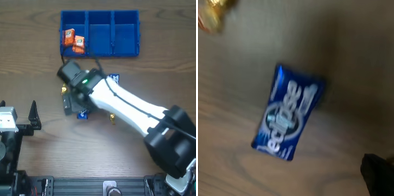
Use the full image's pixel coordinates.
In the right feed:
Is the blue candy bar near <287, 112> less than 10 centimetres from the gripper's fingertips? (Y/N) Y
